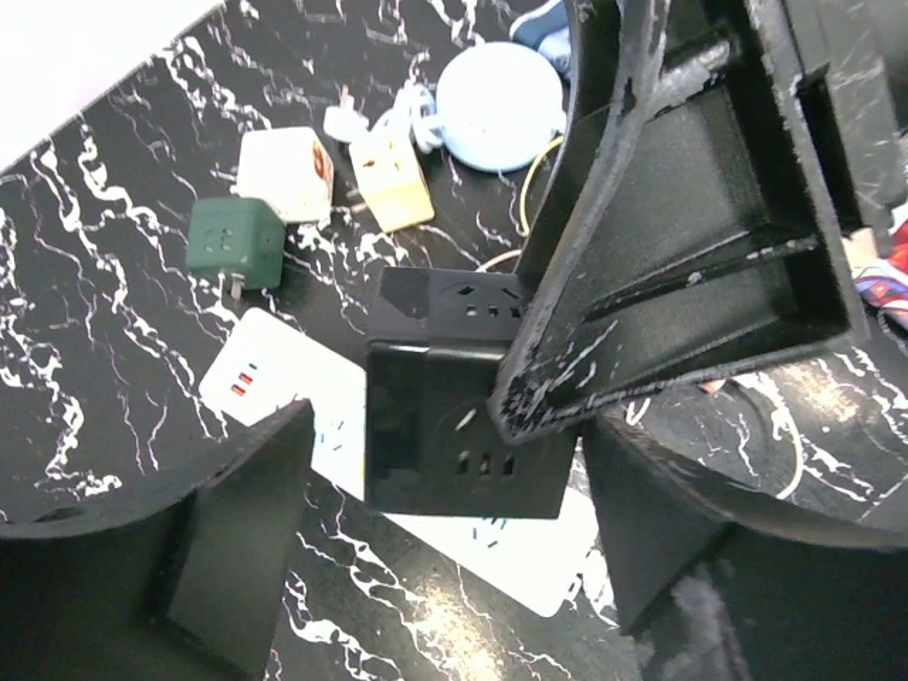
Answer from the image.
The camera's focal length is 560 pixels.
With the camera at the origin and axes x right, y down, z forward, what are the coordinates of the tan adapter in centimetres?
-4.8, -11.8, 39.7
